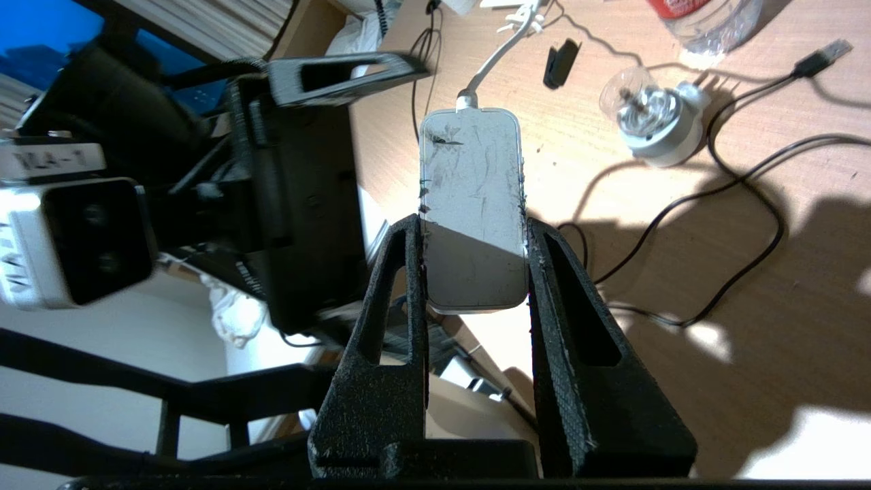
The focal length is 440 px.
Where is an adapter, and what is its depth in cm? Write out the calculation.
Location: (474, 205)
Opposite edges: (467, 107), (477, 312)
Size in pixels = √((477 − 467)² + (312 − 107)²) = 205 px
Real size ≈ 5.5 cm
Depth = focal length × real size ÷ size in pixels = 440 × 5.5 ÷ 205 = 11.8 cm
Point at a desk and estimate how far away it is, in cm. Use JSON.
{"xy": [748, 326], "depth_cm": 30.0}
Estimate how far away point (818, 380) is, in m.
0.262
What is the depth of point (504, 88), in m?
0.678
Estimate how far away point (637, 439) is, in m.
0.064
